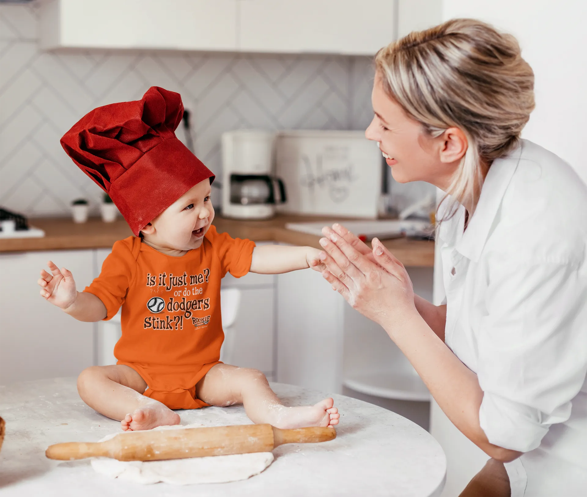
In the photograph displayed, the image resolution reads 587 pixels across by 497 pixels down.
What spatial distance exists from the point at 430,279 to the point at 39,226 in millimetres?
1420

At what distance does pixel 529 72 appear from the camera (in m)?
1.11

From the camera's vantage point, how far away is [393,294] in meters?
1.16

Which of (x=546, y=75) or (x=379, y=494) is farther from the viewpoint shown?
(x=546, y=75)

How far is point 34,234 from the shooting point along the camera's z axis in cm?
228

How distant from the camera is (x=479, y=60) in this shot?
3.50ft

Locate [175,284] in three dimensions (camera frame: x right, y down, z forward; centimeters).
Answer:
(-21, 7, 128)

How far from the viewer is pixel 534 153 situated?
1.17m

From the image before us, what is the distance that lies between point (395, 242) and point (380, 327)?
0.29 metres

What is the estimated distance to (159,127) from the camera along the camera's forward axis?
4.21ft

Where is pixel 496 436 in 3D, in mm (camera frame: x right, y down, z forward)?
(298, 276, 1037)

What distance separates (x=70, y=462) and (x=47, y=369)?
4.66ft

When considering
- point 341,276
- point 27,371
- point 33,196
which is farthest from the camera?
point 33,196

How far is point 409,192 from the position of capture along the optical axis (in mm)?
3033

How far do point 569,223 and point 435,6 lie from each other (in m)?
1.81

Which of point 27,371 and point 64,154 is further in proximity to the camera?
point 64,154

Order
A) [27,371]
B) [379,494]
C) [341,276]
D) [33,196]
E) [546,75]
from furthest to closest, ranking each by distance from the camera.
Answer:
[33,196], [27,371], [546,75], [341,276], [379,494]

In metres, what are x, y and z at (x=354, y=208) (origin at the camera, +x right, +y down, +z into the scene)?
(0.25, -0.16, 2.86)

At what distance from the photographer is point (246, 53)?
9.92ft

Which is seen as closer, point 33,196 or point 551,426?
point 551,426

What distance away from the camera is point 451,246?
136 centimetres

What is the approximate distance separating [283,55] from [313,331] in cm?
133

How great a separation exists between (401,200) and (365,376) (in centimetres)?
95
